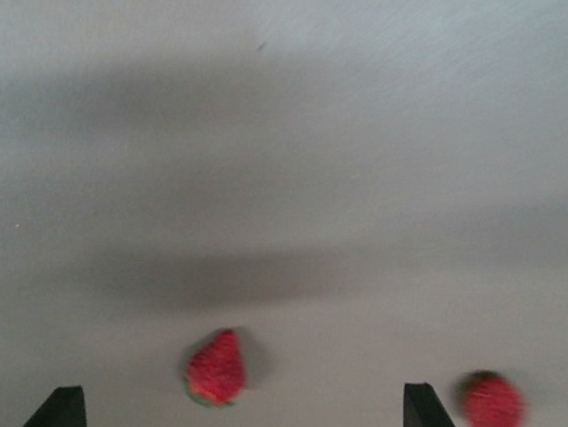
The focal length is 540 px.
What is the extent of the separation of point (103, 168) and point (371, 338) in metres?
0.167

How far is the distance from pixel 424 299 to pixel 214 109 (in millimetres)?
148

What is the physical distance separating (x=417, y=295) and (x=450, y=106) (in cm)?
10.0

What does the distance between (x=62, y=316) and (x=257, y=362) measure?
0.110 metres

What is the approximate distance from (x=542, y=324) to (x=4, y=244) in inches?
11.38

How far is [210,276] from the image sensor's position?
0.286 metres

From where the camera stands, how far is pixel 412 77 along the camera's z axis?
0.829ft

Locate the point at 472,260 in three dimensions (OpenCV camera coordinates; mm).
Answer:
(98, 24, 281)

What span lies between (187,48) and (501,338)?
0.223m

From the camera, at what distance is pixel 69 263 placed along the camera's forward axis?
0.936ft

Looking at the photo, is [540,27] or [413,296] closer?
[540,27]

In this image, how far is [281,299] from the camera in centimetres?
28.9

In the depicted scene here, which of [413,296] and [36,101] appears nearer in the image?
[36,101]

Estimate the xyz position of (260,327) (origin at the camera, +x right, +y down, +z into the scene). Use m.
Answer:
(-0.013, 0.062, 0.295)

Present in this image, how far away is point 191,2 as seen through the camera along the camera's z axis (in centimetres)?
24.5

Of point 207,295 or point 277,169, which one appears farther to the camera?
point 207,295

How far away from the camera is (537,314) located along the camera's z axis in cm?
28.9

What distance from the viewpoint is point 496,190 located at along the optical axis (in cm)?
26.9

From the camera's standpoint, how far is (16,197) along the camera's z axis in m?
0.275

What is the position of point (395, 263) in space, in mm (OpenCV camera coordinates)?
(58, 26, 283)

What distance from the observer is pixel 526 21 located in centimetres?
24.4
